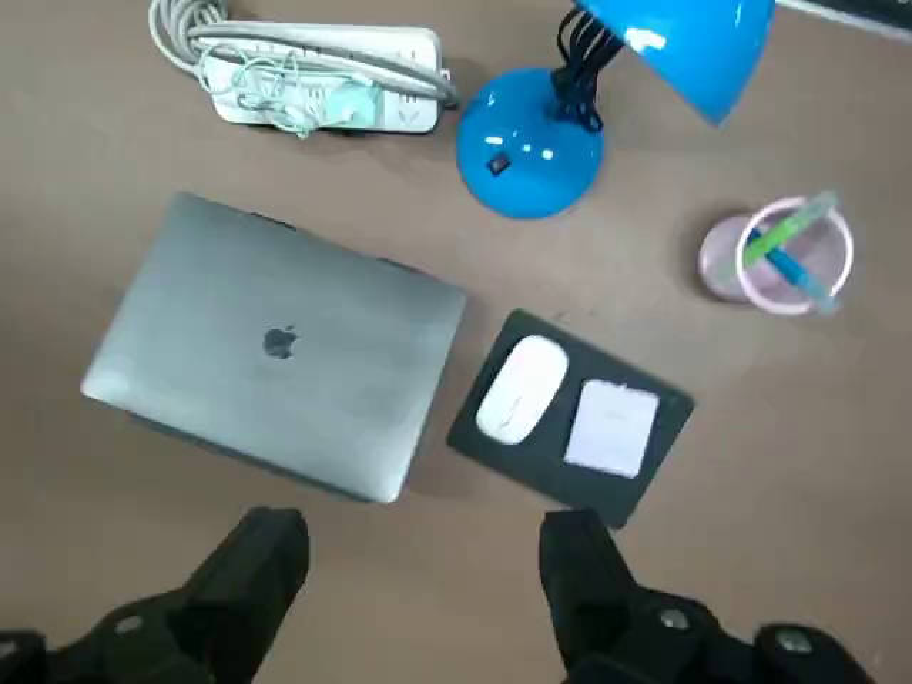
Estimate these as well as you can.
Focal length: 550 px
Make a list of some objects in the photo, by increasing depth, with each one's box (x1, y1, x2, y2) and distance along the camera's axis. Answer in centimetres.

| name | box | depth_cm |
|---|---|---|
| green marker | [720, 191, 838, 282] | 41.3 |
| blue marker | [748, 229, 838, 315] | 45.3 |
| white power strip | [200, 21, 449, 134] | 50.1 |
| silver laptop | [81, 194, 466, 502] | 50.8 |
| white computer mouse | [476, 335, 569, 446] | 53.6 |
| white sticky note pad | [564, 380, 660, 479] | 55.1 |
| black mouse pad | [447, 309, 694, 529] | 57.2 |

